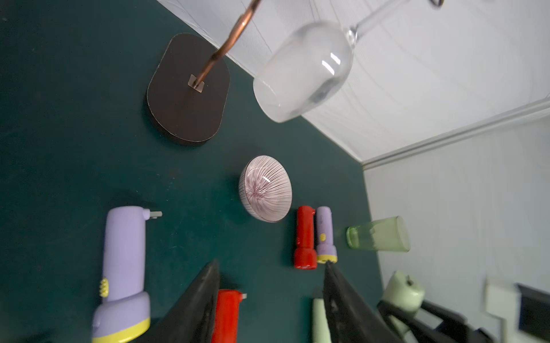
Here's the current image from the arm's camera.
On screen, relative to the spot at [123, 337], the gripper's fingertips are higher.
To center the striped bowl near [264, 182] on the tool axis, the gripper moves 15 millimetres to the left and 114 millimetres down.
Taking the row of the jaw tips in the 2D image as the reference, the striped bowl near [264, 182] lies above it.
